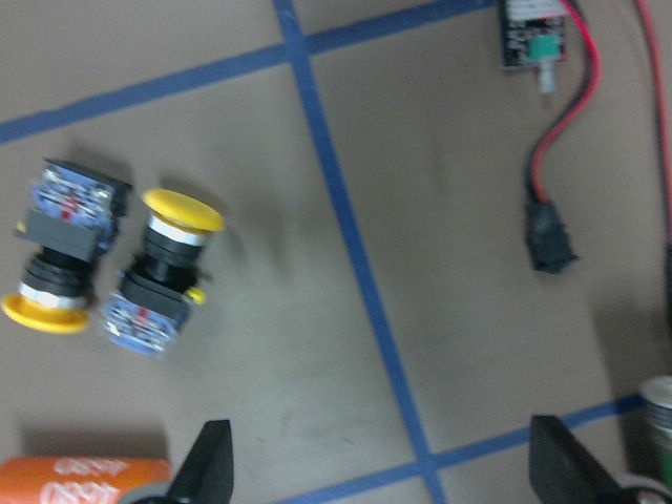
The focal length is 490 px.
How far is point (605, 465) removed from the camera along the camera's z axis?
0.294 meters

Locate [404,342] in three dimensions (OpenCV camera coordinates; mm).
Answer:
(38, 51, 278)

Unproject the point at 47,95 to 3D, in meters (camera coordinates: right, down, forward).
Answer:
(-0.149, -0.081, 0.248)

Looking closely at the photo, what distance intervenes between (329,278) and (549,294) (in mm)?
126

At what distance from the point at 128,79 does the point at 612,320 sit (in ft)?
0.976

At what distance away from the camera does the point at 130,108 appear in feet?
0.824

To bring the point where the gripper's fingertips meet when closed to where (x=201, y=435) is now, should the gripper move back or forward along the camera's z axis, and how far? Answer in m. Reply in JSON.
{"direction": "back", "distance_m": 0.025}

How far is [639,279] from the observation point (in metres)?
0.280

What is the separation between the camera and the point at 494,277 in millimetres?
275

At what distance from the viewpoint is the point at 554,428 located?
133 mm

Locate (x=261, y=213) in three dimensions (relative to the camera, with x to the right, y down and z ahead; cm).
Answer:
(-4.2, -2.2, 26.3)

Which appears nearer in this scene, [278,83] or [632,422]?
[278,83]

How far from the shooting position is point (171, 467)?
281 millimetres

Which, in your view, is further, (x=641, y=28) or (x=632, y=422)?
(x=632, y=422)

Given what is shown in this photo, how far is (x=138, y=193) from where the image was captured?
25.8 centimetres

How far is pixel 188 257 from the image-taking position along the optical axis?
0.778 feet

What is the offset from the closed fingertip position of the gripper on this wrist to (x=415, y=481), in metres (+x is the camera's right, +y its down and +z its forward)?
(0.033, 0.079, 0.131)

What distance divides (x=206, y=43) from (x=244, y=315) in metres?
0.144

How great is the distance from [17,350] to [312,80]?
21.7 cm

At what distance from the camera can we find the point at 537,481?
5.51 inches

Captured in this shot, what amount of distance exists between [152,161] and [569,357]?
0.847 feet

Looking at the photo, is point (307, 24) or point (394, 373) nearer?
point (307, 24)

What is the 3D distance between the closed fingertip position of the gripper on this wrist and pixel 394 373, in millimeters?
122

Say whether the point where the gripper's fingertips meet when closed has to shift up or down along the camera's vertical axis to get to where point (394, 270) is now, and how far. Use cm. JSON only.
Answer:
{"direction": "up", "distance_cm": 4.8}

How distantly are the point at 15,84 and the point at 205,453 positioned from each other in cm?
22.5
